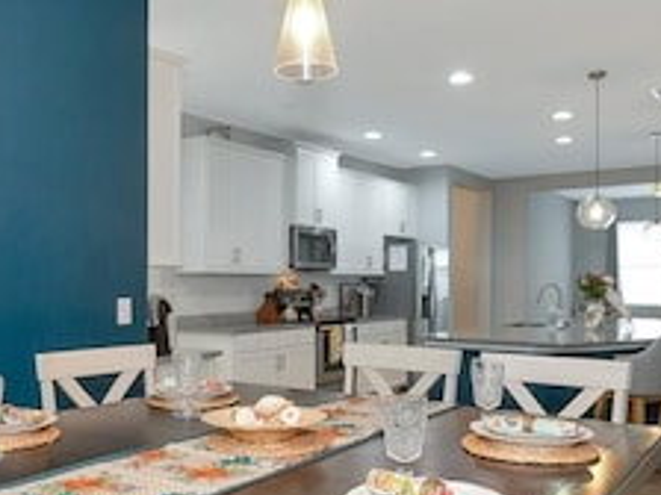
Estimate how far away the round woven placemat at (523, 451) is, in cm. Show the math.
Edges: (462, 447), (601, 456)
Real span ≈ 30.8 cm
Span in the image = √((601 − 462)² + (456 − 447)²) = 139 px
Focal length ≈ 790 px
Depth = focal length × real span / span in the image = 790 × 30.8 / 139 = 175.1 cm
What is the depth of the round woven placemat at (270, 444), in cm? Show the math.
Edges: (211, 444), (335, 439)
Real span ≈ 29.2 cm
Span in the image = √((335 − 211)² + (444 − 439)²) = 124 px
Depth = focal length × real span / span in the image = 790 × 29.2 / 124 = 186.0 cm
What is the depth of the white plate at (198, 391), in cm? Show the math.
Edges: (150, 392), (236, 395)
Real span ≈ 25.9 cm
Span in the image = √((236 − 150)² + (395 − 392)²) = 86 px
Depth = focal length × real span / span in the image = 790 × 25.9 / 86 = 237.9 cm
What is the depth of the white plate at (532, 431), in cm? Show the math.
Edges: (469, 426), (593, 434)
Real span ≈ 29.3 cm
Span in the image = √((593 − 469)² + (434 − 426)²) = 124 px
Depth = focal length × real span / span in the image = 790 × 29.3 / 124 = 186.7 cm
